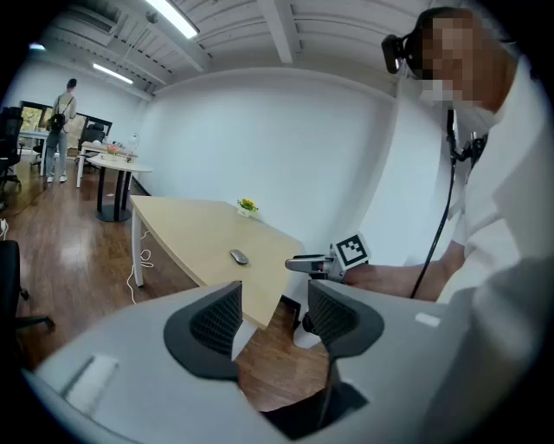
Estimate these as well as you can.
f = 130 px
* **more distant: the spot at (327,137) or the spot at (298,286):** the spot at (298,286)
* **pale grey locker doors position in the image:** not in view
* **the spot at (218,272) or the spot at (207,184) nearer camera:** the spot at (218,272)
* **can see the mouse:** yes
